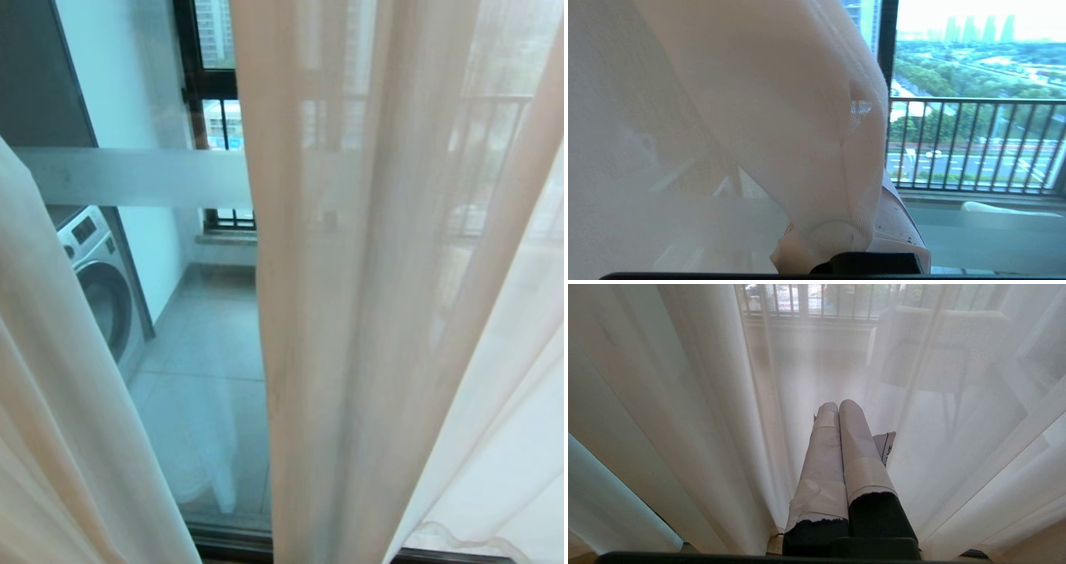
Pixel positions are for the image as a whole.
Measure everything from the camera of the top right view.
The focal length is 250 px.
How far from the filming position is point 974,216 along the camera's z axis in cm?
86.7

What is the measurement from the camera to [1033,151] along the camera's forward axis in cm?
83.7

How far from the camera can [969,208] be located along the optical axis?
33.99 inches

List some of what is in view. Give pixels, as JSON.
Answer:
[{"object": "black-barred railing", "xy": [972, 143]}]

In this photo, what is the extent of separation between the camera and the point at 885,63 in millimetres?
824
